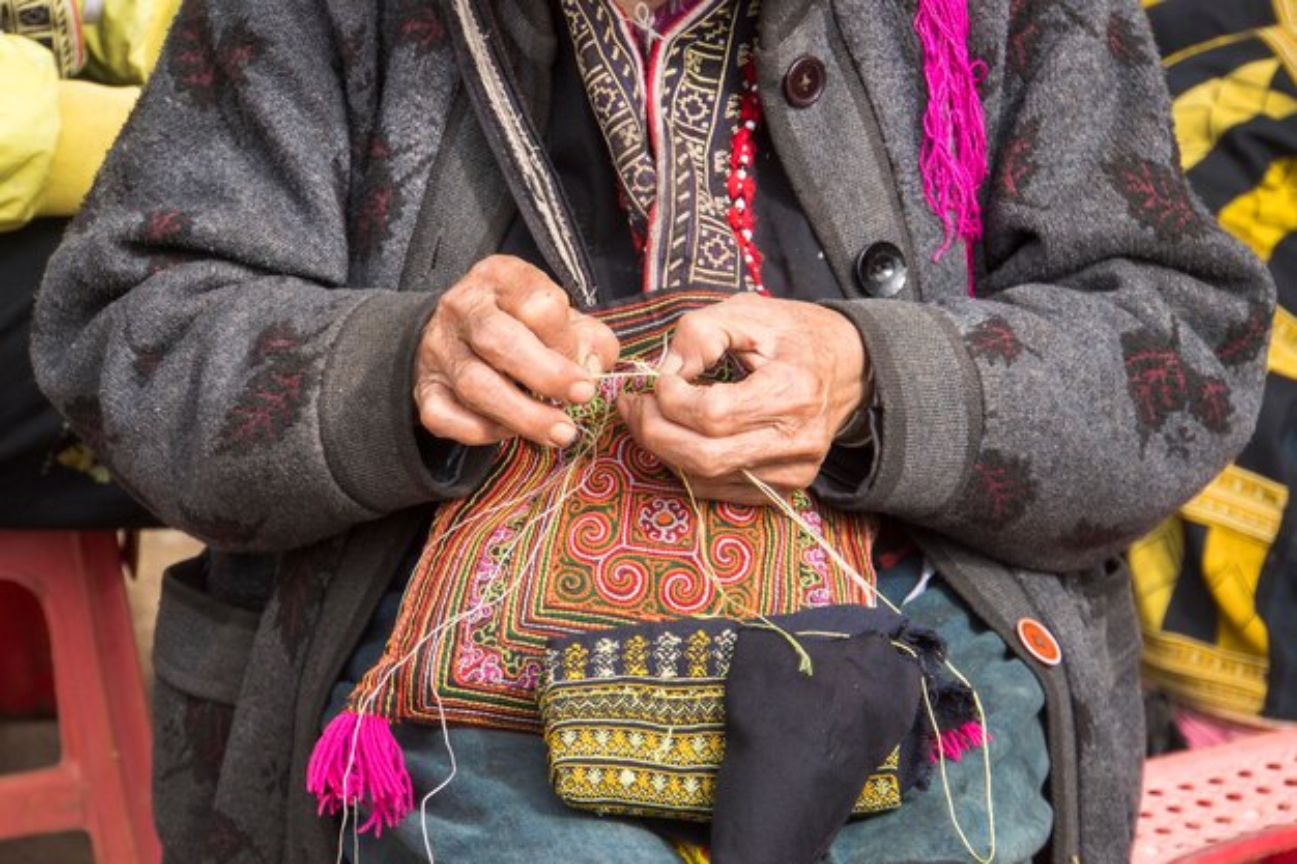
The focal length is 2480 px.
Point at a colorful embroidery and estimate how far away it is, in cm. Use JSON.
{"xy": [593, 566], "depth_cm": 106.5}
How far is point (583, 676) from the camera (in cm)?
100.9
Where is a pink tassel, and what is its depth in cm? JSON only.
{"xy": [361, 771], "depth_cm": 104.5}
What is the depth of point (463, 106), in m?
1.171
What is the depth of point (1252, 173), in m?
1.414
